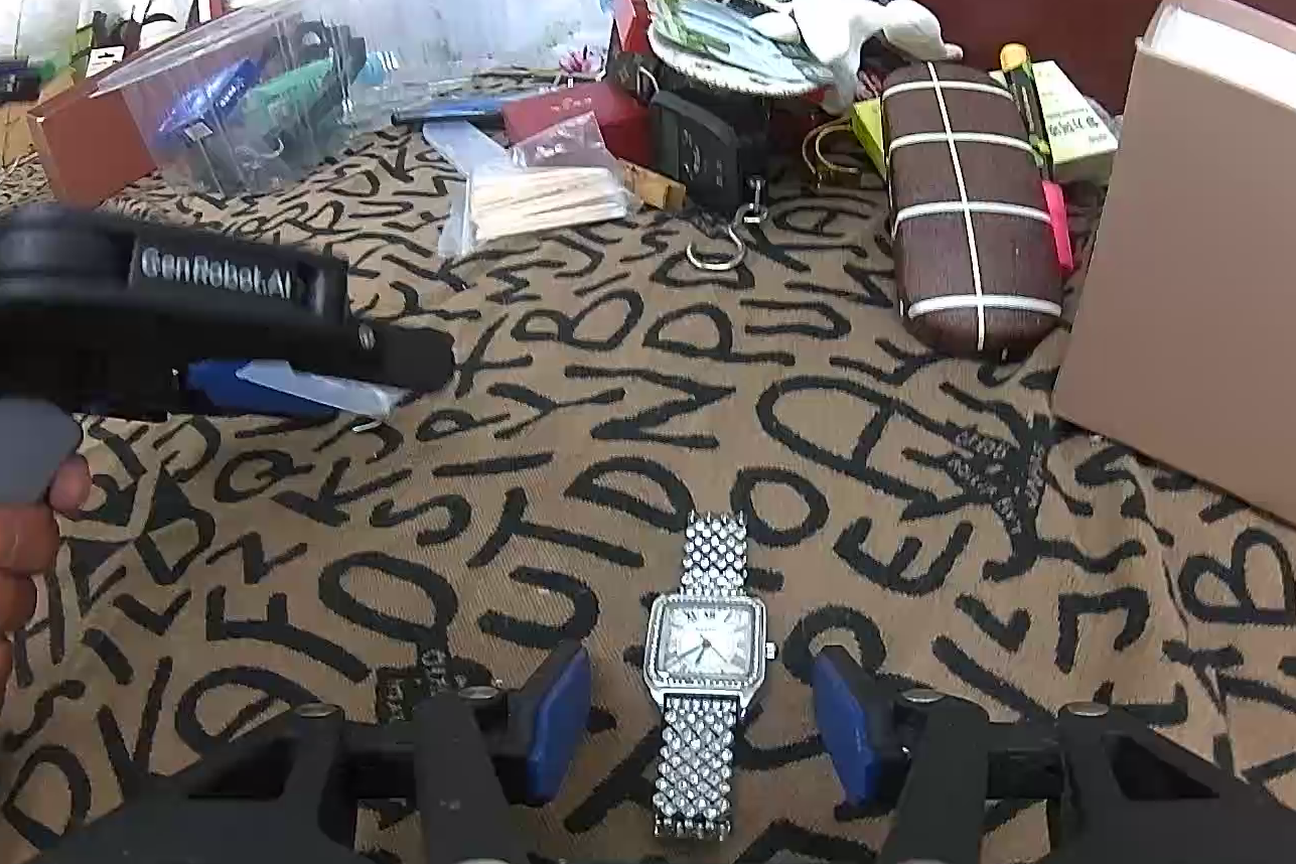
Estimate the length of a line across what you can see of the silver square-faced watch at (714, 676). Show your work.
Physical span ≈ 2.2 cm
Endpoints: (643, 670), (762, 681)
Span in pixels = √((762 − 643)² + (681 − 670)²) = 120 px
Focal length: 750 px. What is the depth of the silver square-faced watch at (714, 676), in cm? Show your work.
Depth = focal length × physical span / span in pixels = 750 × 2.2 / 120 = 13.8 cm
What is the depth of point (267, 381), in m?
0.190
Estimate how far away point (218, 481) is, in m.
0.213
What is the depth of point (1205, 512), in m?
0.194
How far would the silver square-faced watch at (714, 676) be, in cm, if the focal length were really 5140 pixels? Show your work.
Depth = focal length × physical span / span in pixels = 5140 × 2.2 / 120 = 94.2 cm
